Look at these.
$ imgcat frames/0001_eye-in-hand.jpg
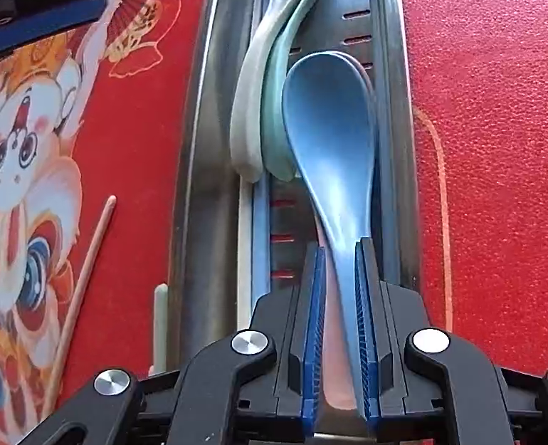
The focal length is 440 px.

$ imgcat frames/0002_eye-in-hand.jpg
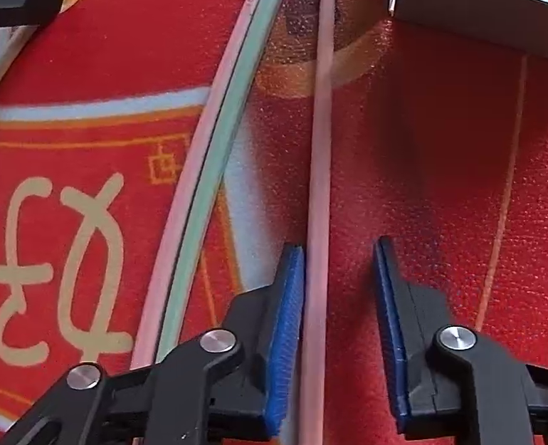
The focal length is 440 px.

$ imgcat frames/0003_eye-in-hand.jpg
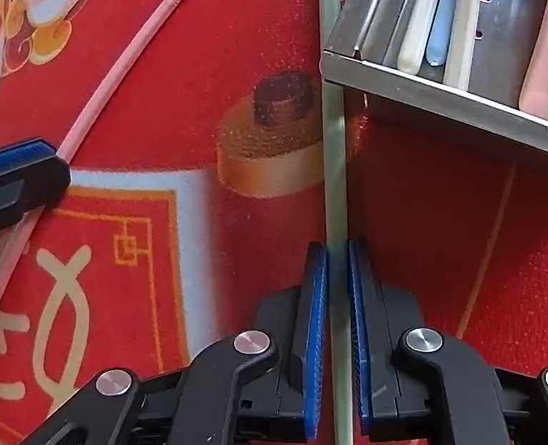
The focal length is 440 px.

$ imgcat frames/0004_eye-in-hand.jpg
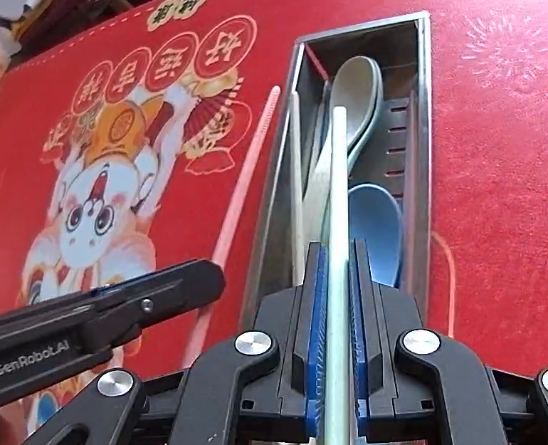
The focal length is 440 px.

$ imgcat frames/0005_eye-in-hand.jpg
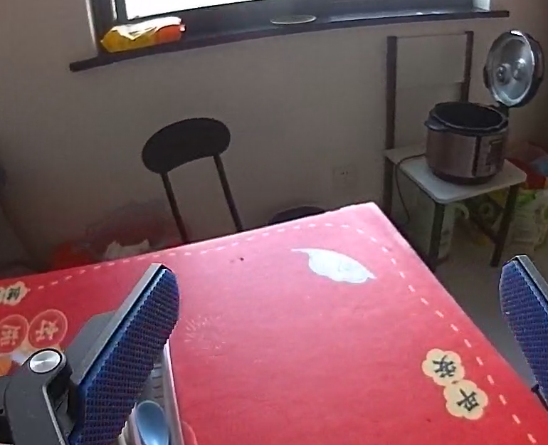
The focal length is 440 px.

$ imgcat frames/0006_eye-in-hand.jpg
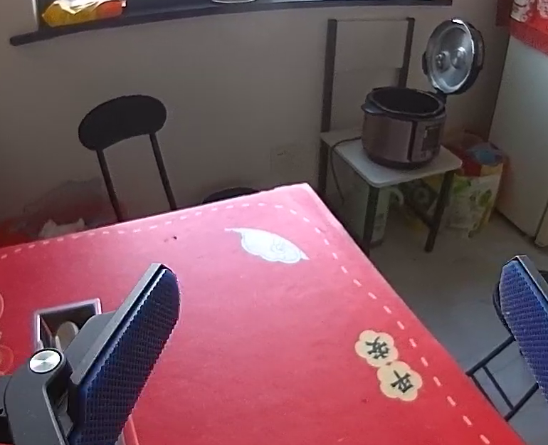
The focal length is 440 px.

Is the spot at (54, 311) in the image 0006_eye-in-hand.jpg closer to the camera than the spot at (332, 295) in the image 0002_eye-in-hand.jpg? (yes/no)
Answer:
no
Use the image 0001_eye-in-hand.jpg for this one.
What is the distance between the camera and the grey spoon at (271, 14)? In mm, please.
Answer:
198 millimeters
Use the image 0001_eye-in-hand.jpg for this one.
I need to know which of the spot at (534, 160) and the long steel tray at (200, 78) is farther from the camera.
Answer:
the long steel tray at (200, 78)
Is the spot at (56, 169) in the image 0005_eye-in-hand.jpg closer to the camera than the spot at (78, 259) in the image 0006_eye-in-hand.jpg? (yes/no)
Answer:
no
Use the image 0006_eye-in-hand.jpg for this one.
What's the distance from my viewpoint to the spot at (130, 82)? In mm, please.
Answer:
1261 millimeters
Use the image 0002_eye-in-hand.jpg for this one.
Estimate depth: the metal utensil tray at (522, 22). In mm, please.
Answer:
107 millimeters
